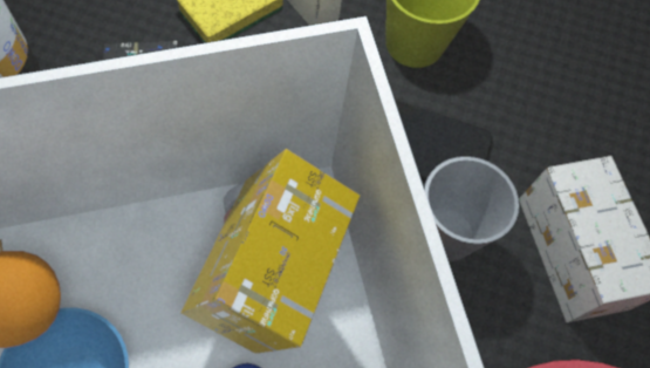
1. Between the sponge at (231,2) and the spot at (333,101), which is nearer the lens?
the spot at (333,101)
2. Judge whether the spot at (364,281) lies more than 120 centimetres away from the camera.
no
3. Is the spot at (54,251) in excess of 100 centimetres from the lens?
no
